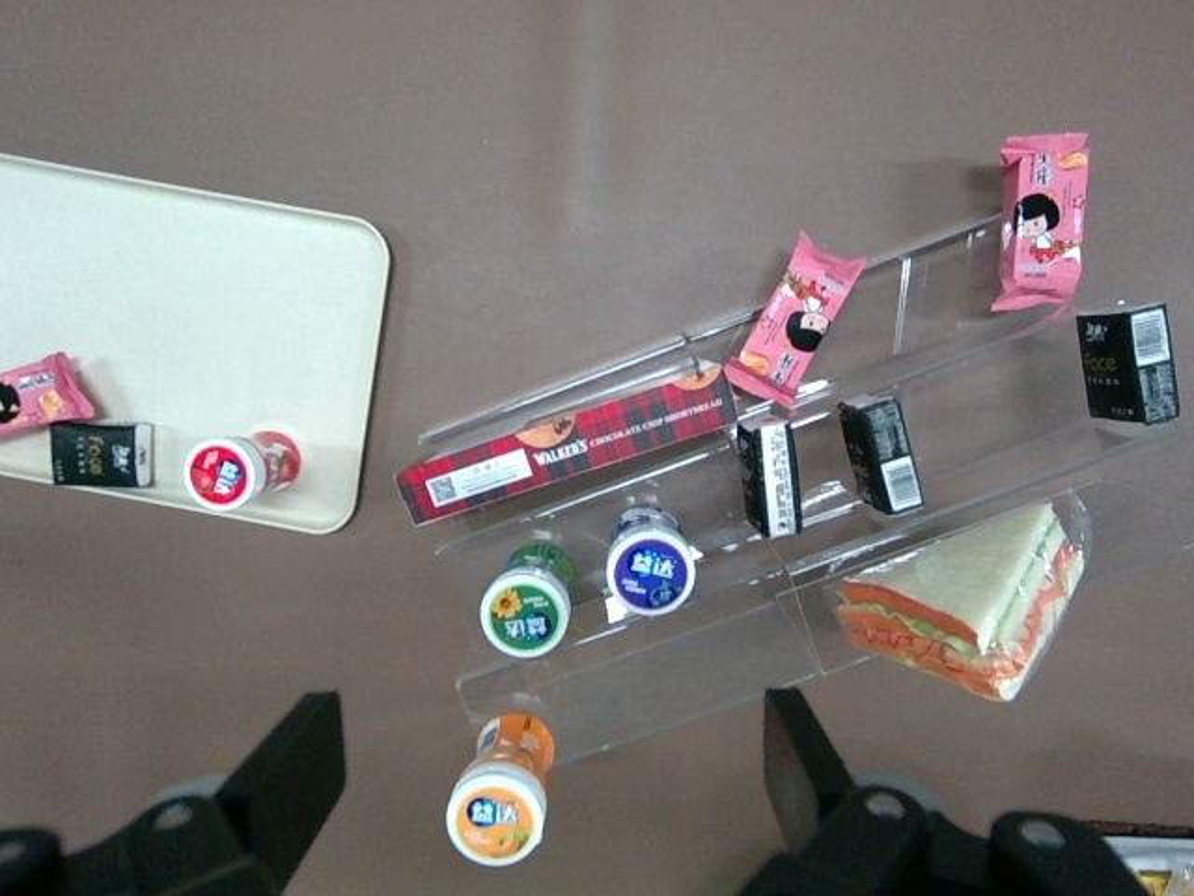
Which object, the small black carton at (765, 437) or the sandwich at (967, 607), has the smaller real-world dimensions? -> the small black carton
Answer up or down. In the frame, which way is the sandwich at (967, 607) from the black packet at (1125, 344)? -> down
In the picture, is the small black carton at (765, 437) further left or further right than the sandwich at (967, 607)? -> left
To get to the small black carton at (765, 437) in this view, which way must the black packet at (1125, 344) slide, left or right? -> left
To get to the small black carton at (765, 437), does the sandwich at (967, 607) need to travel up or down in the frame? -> up
